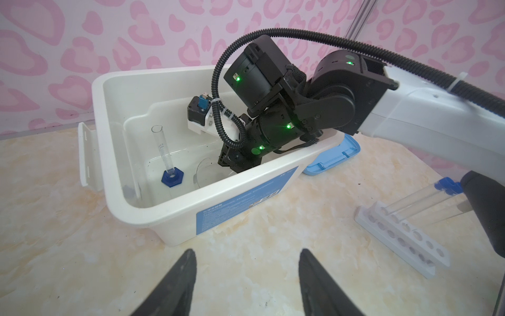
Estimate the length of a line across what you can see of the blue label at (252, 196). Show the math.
Actual size ≈ 18.0 cm
Edge pixels: (196, 224), (288, 179)
Size in the image = √((288 - 196)² + (224 - 179)²) = 102 px
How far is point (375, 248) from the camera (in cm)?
36.3
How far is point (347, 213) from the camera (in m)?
0.401
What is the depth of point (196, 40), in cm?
44.5
